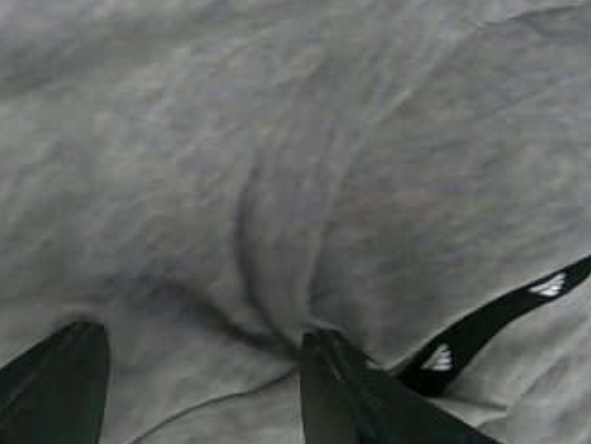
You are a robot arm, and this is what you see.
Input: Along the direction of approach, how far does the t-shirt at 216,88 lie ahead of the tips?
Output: Estimated 3.5 centimetres.
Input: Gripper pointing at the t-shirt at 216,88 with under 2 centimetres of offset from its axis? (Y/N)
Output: N.
